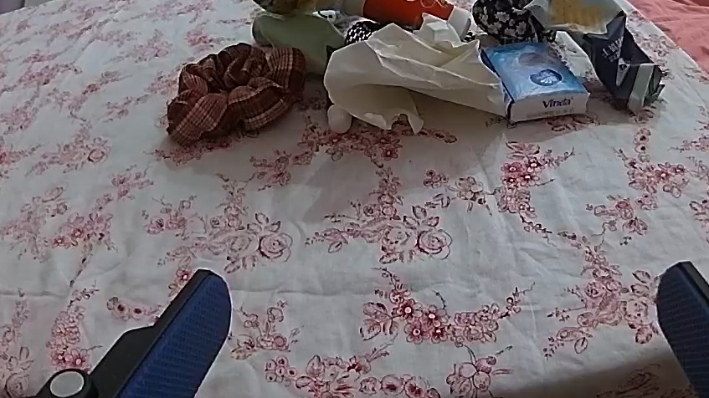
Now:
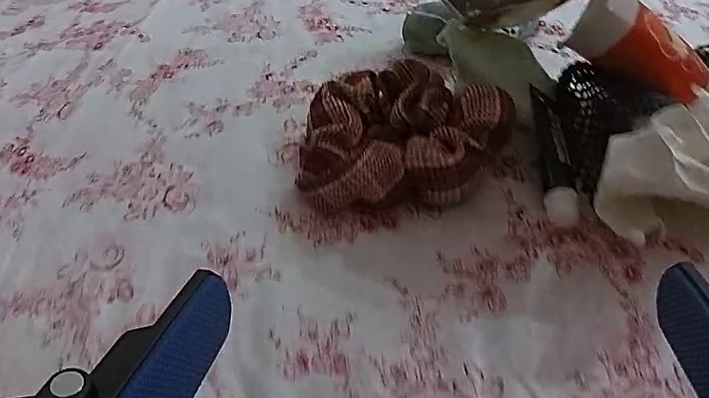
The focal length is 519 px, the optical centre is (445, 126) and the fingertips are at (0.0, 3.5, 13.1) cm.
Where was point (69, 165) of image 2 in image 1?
[29, 153]
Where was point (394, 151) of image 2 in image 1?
[221, 97]
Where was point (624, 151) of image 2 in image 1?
[341, 57]
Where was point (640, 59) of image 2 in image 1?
[384, 6]
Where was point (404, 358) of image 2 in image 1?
[219, 214]
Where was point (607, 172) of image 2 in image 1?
[328, 73]
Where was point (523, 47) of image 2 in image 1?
[324, 22]
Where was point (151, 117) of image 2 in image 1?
[82, 116]
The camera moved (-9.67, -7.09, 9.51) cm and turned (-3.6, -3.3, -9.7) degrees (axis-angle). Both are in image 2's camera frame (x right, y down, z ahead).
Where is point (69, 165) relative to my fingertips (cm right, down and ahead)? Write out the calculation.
Same point in image 1: (29, 153)
Lens distortion: too large to triangulate
Estimated depth ≈ 21.8 cm
Right of the camera ≈ -19.7 cm
Down from the camera ≈ 2.1 cm
Offset = (right, down, depth) − fingertips = (-19.7, 2.1, 21.8) − (0.0, 3.5, 13.1) = (-19.7, -1.4, 8.7) cm
If I closed now, would that point be between the fingertips? no
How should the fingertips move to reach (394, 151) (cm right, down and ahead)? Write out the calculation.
Same point in image 1: (221, 97)
Lens distortion: too large to triangulate
Estimated depth ≈ 21.9 cm
Right of the camera = (x − centre x) × depth / focal length = (394 − 445) × 21.9 / 519 = -2.2 cm
Down from the camera = (y − centre y) × depth / focal length = (151 − 126) × 21.9 / 519 = 1.1 cm
Offset = (right, down, depth) − fingertips = (-2.2, 1.1, 21.9) − (0.0, 3.5, 13.1) = (-2.2, -2.4, 8.8) cm
If I closed now, would that point be between the fingertips? no
